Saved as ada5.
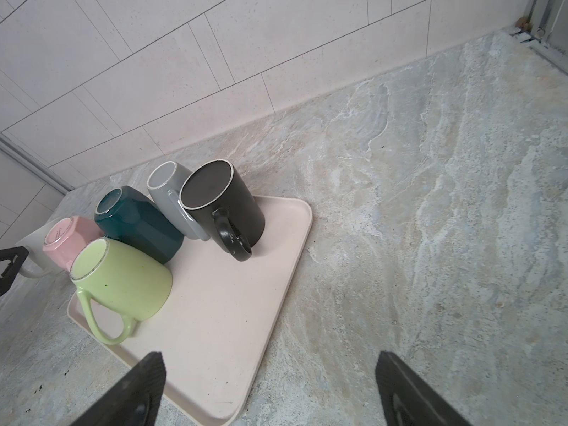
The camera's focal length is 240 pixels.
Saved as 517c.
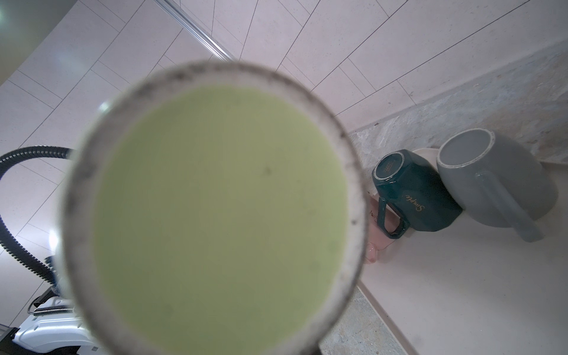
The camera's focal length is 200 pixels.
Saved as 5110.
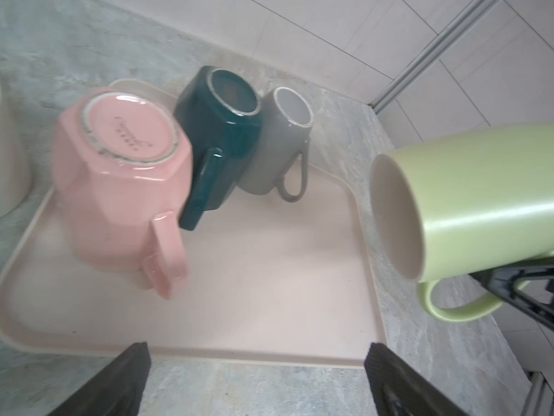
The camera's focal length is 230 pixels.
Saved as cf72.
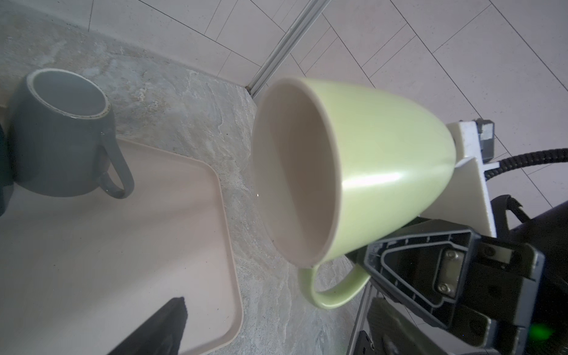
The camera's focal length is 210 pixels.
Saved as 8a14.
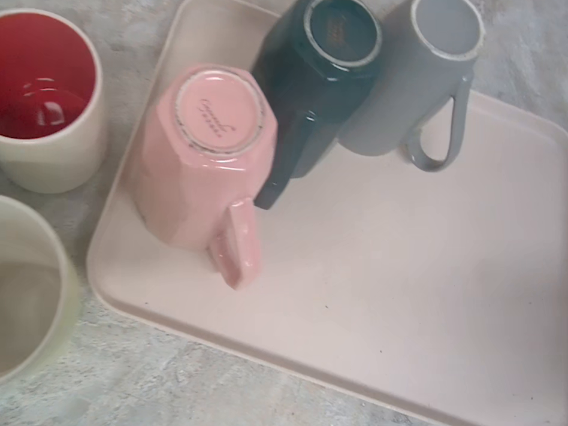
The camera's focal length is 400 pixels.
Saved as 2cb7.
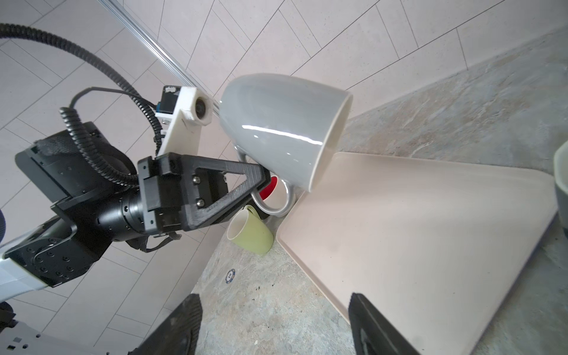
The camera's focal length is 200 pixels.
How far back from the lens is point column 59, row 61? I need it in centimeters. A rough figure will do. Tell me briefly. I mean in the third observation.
Somewhere near 24 centimetres.

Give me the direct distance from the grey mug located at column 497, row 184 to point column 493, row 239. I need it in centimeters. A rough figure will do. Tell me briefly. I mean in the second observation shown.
roughly 9 centimetres

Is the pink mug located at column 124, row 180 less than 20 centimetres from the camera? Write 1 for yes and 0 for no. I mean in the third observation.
1

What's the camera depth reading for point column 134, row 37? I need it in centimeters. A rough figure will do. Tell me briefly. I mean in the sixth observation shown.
72 centimetres, roughly.

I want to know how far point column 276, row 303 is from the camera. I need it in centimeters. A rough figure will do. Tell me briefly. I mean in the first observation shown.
Its depth is about 27 centimetres.

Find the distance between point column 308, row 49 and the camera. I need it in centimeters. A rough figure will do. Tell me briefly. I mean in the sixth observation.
53 centimetres.

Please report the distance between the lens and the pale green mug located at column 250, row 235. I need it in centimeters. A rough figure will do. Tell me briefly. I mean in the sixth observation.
That's 48 centimetres.

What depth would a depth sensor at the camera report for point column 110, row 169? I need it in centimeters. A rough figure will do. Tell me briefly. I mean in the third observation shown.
11 centimetres or so.

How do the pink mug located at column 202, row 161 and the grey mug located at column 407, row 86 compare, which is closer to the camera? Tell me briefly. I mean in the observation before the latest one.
The pink mug, I think.

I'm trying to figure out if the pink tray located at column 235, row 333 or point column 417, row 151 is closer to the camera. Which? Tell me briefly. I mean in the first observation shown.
The pink tray located at column 235, row 333, it seems.

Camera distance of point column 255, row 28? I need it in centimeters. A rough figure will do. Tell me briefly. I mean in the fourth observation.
Depth: 60 centimetres.

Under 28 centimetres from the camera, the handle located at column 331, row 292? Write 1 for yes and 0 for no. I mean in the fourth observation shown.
1

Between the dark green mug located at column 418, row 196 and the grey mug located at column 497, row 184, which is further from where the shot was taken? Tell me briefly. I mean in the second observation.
I think the dark green mug.

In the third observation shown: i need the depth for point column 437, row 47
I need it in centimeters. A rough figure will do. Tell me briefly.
66 centimetres or so.

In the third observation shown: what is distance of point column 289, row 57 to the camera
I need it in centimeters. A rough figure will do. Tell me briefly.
Somewhere near 55 centimetres.

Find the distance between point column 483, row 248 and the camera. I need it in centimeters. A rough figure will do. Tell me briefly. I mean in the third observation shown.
I'd say 13 centimetres.

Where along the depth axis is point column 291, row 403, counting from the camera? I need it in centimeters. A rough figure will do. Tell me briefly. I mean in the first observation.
Around 21 centimetres.

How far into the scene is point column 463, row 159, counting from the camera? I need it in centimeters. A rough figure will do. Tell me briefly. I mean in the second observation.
Depth: 22 centimetres.

